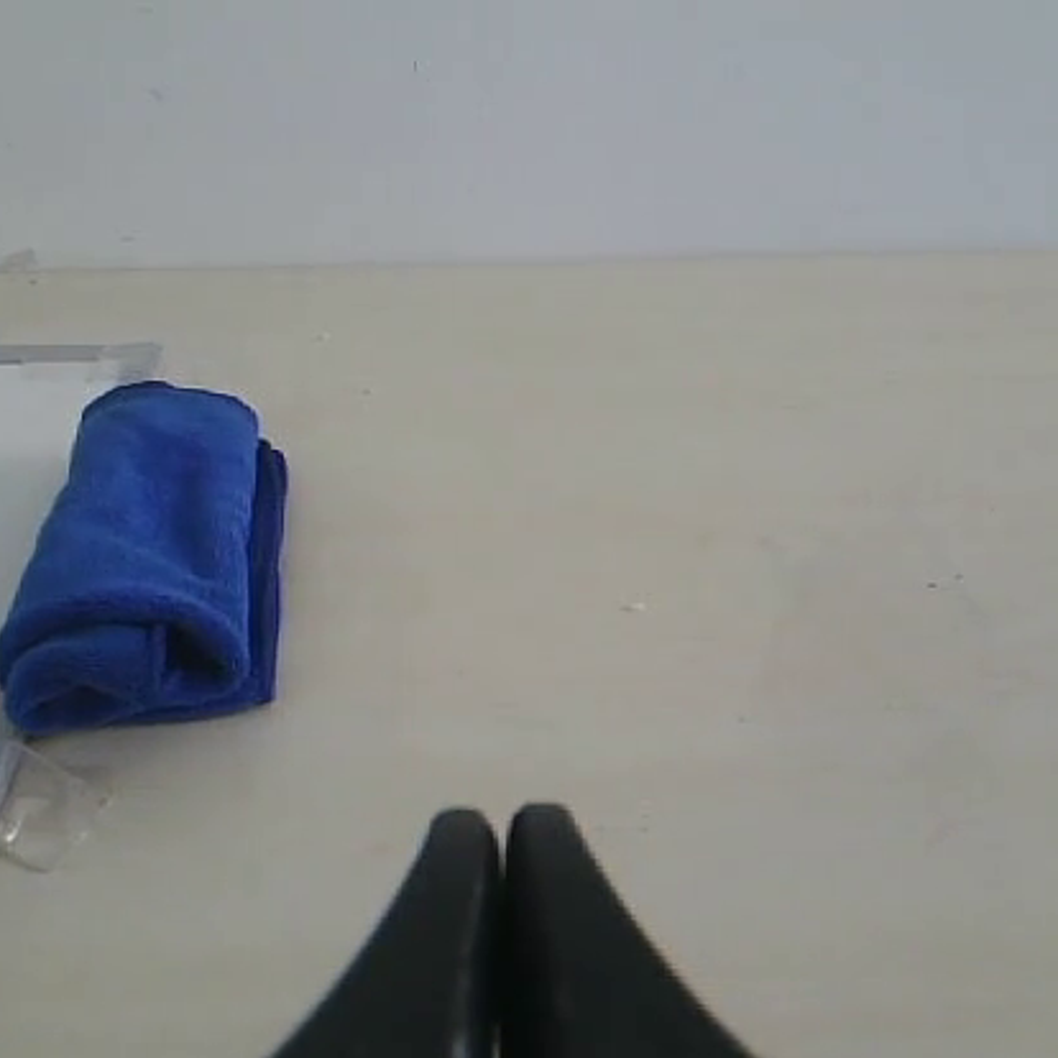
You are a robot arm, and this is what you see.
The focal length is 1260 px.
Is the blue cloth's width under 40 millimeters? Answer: No
